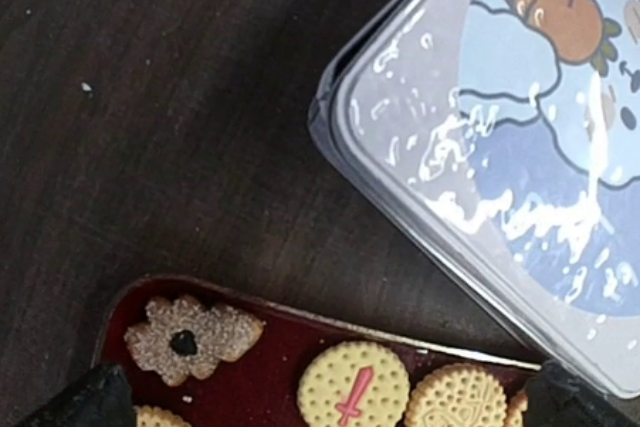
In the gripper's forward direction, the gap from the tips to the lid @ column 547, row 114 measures 8 centimetres.
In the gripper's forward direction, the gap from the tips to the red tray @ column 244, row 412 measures 6 centimetres.
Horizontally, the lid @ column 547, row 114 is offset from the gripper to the right.
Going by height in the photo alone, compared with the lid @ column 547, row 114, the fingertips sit lower.
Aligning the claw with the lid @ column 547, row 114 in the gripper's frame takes 7 centimetres right and 4 centimetres up.
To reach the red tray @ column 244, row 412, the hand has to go left.
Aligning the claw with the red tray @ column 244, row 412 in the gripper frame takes 4 centimetres left and 9 centimetres down.
